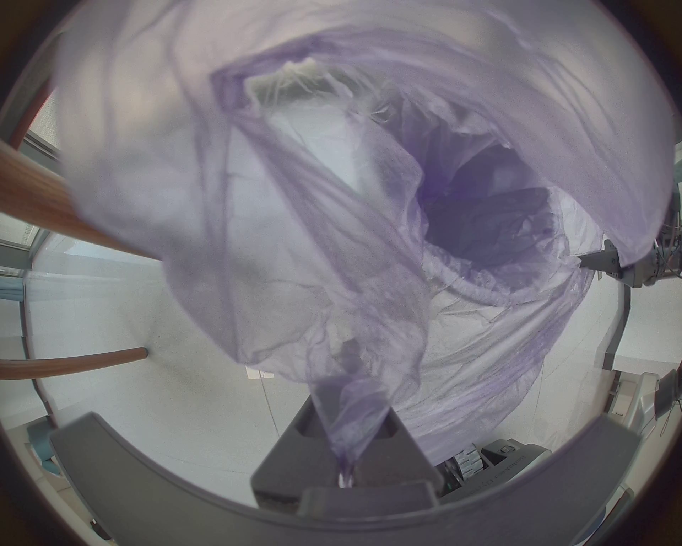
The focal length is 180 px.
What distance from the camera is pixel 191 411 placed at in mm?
294

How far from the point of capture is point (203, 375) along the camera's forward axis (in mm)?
304

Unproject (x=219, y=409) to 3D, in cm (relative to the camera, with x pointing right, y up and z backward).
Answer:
(-26.5, -29.6, -30.1)

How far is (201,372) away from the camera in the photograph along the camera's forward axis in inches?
11.98

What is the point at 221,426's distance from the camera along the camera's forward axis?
0.975ft

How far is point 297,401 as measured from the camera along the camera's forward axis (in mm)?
316

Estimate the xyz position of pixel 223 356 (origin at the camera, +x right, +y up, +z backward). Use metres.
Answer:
(-0.233, -0.165, -0.312)

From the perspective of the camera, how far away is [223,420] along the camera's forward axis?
299 mm

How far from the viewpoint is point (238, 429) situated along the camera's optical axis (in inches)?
11.81

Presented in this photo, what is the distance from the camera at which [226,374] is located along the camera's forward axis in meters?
0.309

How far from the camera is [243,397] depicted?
1.010 feet
